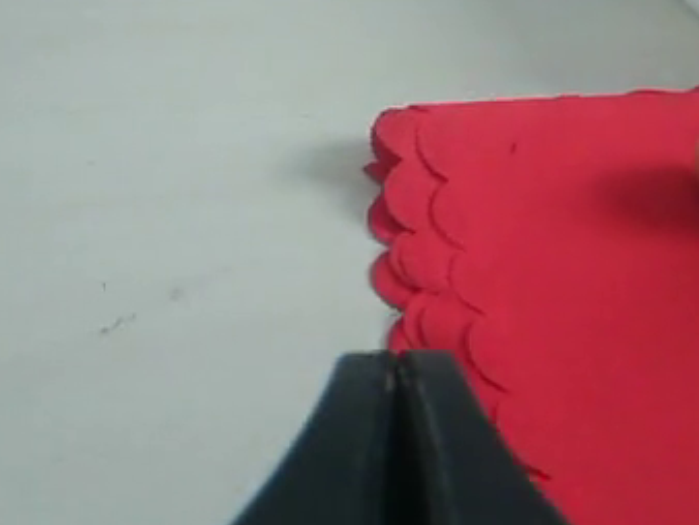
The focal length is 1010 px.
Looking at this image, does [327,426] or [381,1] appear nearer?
[327,426]

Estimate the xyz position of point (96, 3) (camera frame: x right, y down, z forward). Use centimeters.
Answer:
(-14.1, -14.4, 56.2)

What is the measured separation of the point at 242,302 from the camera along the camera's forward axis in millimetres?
386

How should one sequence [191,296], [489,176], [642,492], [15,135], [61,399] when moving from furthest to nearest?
[15,135] → [489,176] → [191,296] → [61,399] → [642,492]

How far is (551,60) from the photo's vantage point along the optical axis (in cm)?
52.3

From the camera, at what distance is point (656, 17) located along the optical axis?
22.03 inches

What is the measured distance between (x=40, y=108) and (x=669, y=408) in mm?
312

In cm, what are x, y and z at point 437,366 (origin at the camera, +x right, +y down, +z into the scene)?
(1.0, 1.1, 11.2)

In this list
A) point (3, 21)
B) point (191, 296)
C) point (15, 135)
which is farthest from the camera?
point (3, 21)

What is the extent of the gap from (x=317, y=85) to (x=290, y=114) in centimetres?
2.9

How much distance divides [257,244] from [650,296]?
0.15m

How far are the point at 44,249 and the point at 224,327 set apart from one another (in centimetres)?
8.6

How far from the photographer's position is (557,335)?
0.37 meters

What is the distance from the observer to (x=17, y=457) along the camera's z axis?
0.34 meters

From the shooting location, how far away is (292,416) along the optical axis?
34.6 centimetres

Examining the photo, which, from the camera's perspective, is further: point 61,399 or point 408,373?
point 61,399

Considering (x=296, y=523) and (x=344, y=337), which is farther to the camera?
(x=344, y=337)

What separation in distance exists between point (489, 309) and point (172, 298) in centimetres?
11.8

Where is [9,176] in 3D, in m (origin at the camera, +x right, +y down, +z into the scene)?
(-0.145, -0.037, 0.442)

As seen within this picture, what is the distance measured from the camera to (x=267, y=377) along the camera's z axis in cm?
35.9

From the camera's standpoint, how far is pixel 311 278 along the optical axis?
1.301 ft

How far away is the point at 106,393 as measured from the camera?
13.94 inches

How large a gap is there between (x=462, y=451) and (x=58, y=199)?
36.6 centimetres
